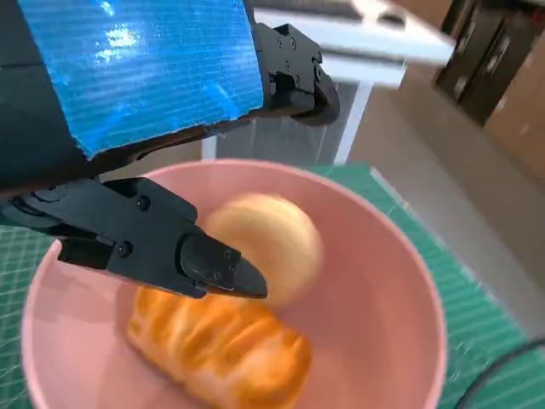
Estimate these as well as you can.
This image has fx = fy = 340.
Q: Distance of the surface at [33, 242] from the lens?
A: 0.275 m
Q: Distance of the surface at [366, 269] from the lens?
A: 0.228 m
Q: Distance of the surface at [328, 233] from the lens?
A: 0.246 m
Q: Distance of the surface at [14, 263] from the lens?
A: 0.258 m
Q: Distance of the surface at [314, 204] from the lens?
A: 0.245 m
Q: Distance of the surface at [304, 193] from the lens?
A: 0.245 m
